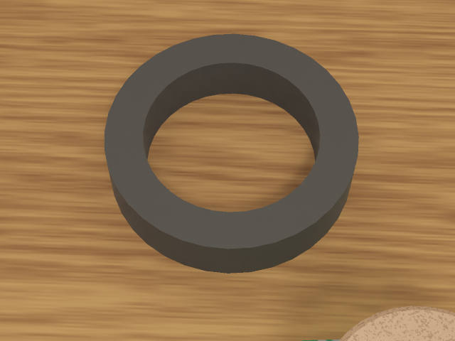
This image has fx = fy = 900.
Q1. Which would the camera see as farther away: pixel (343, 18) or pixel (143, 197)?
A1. pixel (343, 18)

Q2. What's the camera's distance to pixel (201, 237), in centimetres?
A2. 36.3

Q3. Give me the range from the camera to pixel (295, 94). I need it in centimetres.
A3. 40.6

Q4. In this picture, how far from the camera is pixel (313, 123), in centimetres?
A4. 40.0

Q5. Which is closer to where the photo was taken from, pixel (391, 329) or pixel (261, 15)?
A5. pixel (391, 329)

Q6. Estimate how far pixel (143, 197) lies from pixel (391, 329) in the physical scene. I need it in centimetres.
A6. 13.9

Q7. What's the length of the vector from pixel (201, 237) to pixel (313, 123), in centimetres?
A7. 7.7

